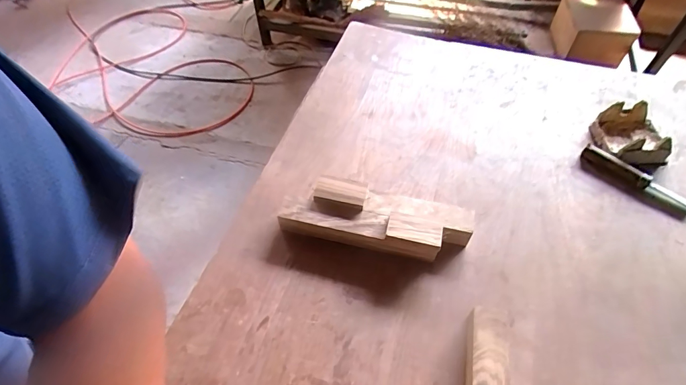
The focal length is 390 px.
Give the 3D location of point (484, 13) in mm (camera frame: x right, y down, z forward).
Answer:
(737, -937, 2027)

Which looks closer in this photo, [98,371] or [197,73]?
[98,371]

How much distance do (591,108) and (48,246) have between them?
0.905 meters

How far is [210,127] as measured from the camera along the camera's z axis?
1.771m

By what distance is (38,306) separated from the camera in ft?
0.675

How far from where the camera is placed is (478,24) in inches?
78.83

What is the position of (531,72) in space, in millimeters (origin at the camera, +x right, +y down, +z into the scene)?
(417, -264, 856)

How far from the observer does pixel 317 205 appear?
617mm

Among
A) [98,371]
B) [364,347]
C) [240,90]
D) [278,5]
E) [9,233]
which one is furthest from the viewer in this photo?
[278,5]

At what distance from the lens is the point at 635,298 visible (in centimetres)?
56.5

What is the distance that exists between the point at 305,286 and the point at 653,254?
0.539 metres

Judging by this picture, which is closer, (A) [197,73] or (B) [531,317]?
(B) [531,317]

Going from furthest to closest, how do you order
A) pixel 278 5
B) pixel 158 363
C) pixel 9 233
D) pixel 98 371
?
pixel 278 5 > pixel 158 363 > pixel 98 371 > pixel 9 233

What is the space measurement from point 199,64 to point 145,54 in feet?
1.464

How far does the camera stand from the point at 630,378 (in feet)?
1.640

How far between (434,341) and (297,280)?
0.709ft

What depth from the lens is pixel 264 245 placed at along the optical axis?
0.620 m

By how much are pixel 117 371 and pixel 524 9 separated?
7.696 feet

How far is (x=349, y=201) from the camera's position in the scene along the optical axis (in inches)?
24.18

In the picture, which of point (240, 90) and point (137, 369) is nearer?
point (137, 369)

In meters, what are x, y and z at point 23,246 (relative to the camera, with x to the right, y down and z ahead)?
(-0.157, 0.027, 0.191)

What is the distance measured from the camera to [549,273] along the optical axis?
59.8cm

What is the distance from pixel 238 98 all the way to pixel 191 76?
348 millimetres
